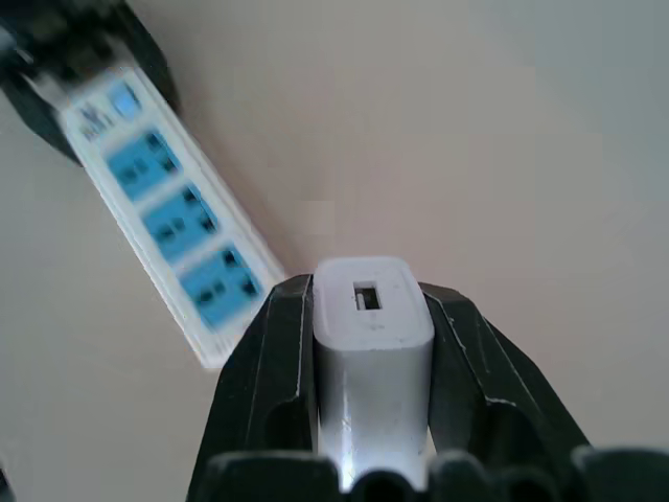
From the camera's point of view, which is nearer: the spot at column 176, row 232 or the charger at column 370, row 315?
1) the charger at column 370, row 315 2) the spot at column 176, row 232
1
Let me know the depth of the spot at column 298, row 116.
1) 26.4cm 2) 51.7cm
1
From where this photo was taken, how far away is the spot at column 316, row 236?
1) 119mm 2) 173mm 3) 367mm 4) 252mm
4
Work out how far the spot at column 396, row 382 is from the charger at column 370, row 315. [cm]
1.3cm
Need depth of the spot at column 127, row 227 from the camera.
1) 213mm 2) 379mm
1
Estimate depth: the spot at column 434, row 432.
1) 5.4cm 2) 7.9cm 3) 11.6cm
2
